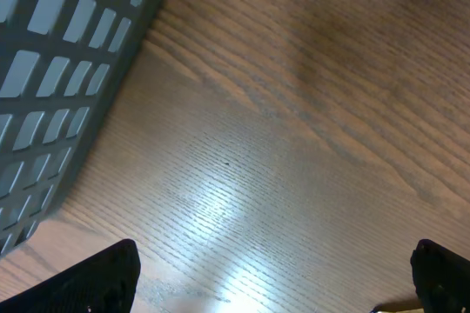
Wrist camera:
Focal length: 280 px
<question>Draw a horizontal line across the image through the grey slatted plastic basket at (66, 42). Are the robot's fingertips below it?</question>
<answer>Yes.</answer>
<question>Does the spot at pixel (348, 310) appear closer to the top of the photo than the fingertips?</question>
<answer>No.</answer>
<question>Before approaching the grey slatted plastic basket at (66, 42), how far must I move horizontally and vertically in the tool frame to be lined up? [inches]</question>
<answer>Left 4.4 inches; up 2.4 inches.</answer>
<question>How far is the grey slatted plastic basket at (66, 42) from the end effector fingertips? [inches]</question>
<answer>6.3 inches.</answer>
